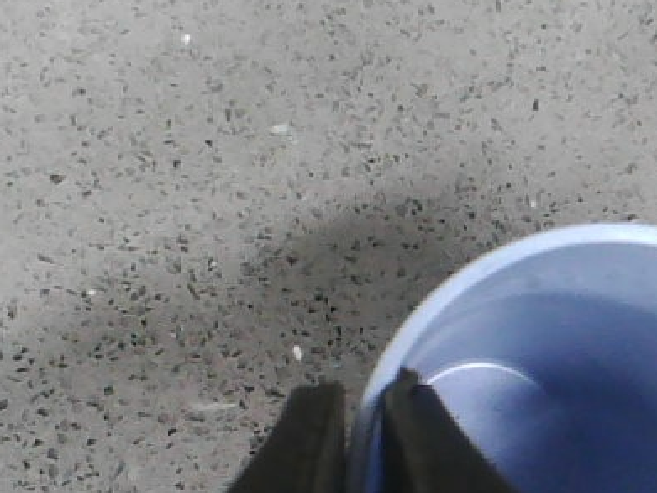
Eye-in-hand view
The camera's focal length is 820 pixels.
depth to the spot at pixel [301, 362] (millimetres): 219
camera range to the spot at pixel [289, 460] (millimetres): 96
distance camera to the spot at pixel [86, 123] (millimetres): 226
